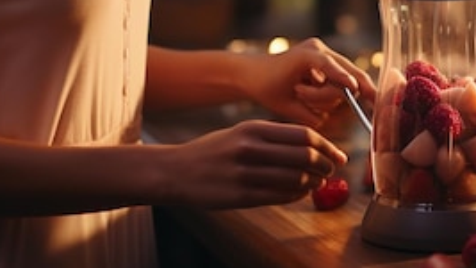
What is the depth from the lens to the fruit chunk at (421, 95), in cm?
164.3
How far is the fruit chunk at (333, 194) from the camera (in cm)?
188.0
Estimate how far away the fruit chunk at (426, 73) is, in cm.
166.9
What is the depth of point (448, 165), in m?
1.656
